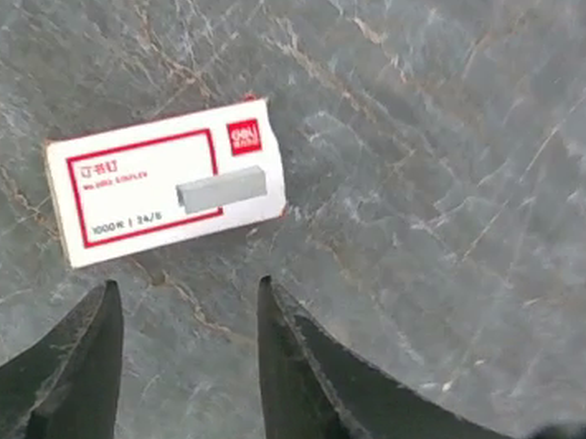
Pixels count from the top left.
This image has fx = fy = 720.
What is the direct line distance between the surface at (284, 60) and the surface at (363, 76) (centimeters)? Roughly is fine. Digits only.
3
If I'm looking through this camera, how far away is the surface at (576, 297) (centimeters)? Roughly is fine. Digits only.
30
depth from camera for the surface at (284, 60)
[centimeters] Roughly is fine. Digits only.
23
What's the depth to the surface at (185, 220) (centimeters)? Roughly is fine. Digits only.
21
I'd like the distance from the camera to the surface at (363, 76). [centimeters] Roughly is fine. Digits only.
24
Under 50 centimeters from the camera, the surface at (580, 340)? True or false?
true
